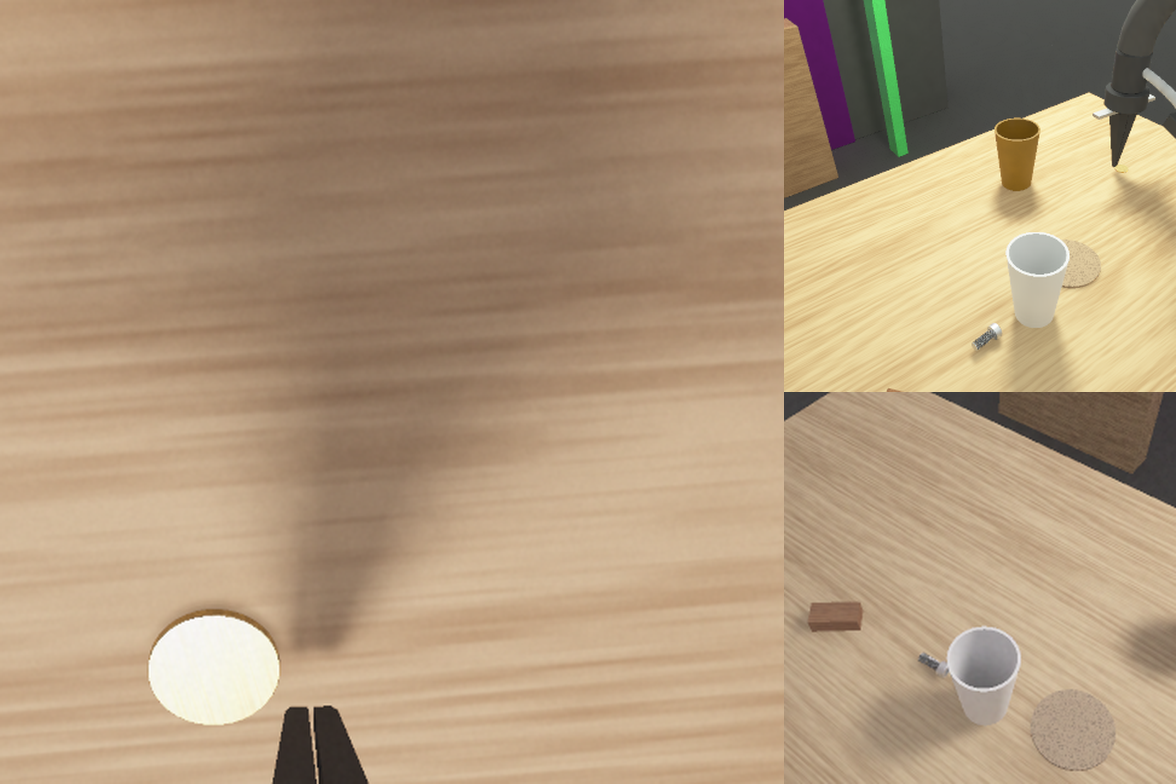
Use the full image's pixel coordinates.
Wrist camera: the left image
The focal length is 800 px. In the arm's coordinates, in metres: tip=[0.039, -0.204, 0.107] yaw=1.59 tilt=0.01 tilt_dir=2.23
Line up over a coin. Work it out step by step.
Coin: pixel (214, 667)
Where the gripper would land: (305, 672)
Error right in the picture ≈ -0.017 m
Error up in the picture ≈ 0.003 m
Picture right, in the arm's axes = (cos(yaw), sin(yaw)) = (cos(1.59), sin(1.59)) = (-0.019, 1.000)
Picture up, in the arm's axes = (-sin(yaw), cos(yaw)) = (-1.000, -0.019)
Move = error right * picture right + error up * picture up = -0.017 * (-0.019, 1.000) + 0.003 * (-1.000, -0.019) = (-0.003, -0.017) m
New position = tip + move = (0.039, -0.204) + (-0.003, -0.017) = (0.036, -0.221) m
Distance to move = sqrt((-0.003)^2 + (-0.017)^2) = 0.017 m
Already lined up (within 0.02 m)? 0.017 < 0.02, so yes
